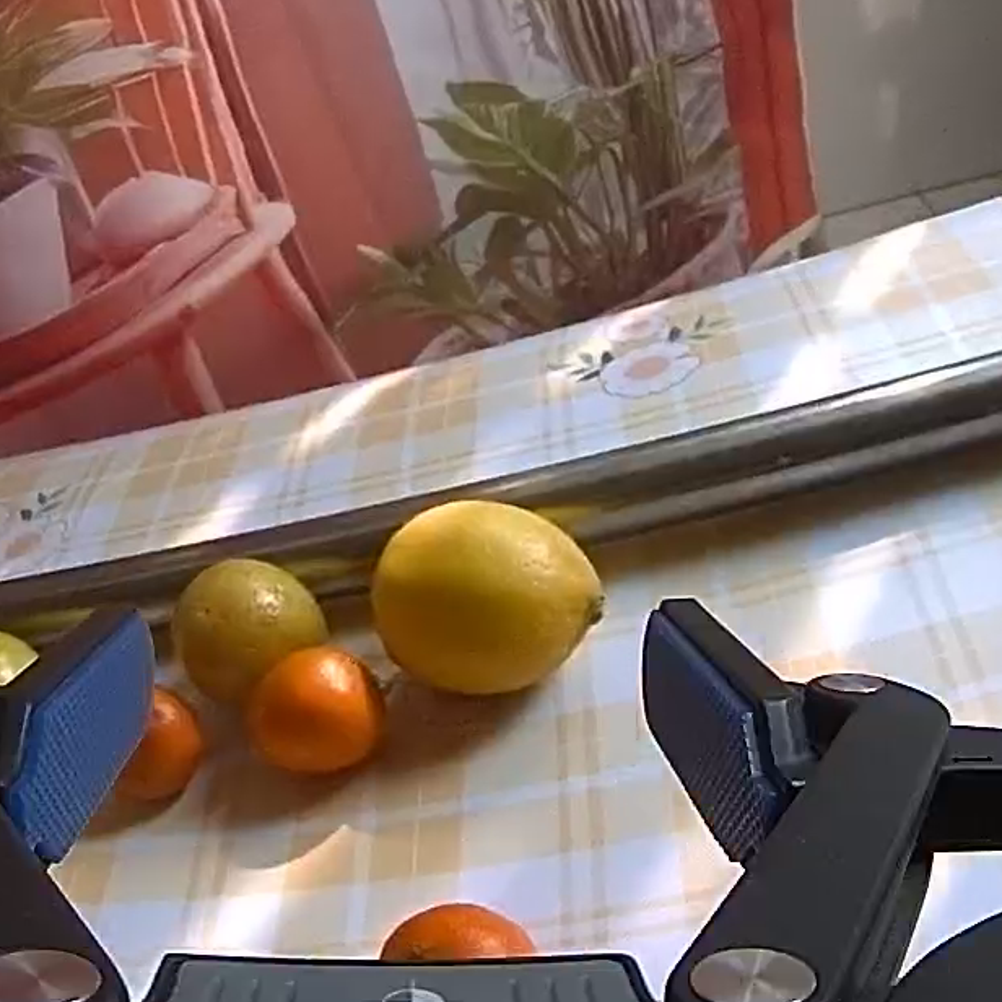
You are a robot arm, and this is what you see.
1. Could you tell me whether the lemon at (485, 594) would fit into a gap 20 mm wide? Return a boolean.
false
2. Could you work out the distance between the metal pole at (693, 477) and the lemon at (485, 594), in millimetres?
84 mm
